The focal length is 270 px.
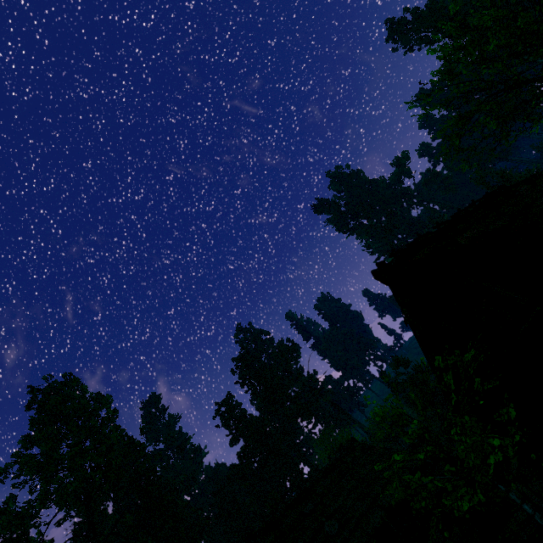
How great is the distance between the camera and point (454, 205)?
71.6 m

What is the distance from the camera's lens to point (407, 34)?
65438 millimetres

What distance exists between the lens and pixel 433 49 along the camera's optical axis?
65.7 feet

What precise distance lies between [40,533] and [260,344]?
5284 cm

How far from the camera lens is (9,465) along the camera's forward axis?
37500 millimetres

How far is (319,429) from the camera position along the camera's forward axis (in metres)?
69.6

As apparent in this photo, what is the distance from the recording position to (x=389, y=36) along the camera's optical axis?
6844cm

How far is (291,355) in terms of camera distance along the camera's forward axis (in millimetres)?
69938

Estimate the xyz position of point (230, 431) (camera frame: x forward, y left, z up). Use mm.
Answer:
(59594, 9032, -35104)

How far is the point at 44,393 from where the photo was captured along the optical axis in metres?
50.9

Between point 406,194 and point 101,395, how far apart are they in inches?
3532

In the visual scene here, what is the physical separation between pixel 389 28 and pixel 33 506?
113 m

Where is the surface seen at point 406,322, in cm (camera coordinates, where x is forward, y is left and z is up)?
(1029, -513, -195)

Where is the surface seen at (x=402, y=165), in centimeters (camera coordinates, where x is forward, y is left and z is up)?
(7738, -3736, 3010)

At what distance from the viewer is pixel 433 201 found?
7494cm

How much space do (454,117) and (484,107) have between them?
2201mm

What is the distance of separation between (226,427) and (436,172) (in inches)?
3198
